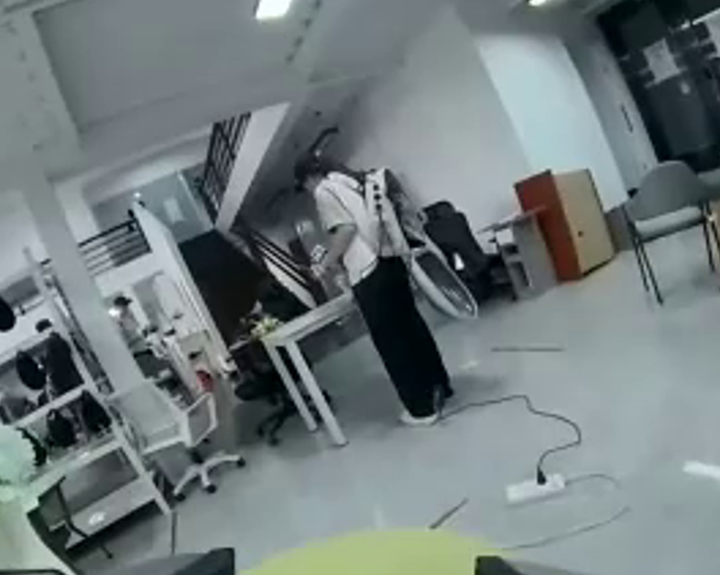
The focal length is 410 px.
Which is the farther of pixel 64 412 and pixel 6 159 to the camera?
pixel 6 159

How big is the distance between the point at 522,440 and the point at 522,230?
2.35 meters

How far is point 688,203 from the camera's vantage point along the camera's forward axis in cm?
194.6

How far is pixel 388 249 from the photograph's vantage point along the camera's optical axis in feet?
6.86

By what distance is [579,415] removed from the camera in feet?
5.01

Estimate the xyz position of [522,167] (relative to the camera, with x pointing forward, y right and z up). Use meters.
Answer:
(3.574, 1.430, 1.094)

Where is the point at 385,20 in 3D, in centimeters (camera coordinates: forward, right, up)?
(350.1, 23.6, 240.7)

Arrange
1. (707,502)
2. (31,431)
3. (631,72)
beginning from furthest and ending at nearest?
(631,72)
(31,431)
(707,502)

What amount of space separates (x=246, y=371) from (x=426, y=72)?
132.52 inches

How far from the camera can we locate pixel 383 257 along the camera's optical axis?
208.1 cm

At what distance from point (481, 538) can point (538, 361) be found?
1325mm

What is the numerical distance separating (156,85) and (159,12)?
2.549ft

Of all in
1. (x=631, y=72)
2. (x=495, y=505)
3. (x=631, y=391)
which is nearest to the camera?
(x=495, y=505)

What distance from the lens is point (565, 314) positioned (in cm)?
275.0

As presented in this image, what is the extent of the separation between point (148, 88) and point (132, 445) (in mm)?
2629

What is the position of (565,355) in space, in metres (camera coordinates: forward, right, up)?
(2.134, 1.144, -0.349)

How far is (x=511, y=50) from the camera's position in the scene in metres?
3.67

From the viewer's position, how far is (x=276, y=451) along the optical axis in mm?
2644

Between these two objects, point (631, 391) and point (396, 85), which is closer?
point (631, 391)

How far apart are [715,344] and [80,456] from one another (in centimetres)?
345.2

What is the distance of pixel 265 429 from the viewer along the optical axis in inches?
121.72

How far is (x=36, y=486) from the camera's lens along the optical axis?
1609 millimetres

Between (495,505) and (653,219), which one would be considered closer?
(495,505)
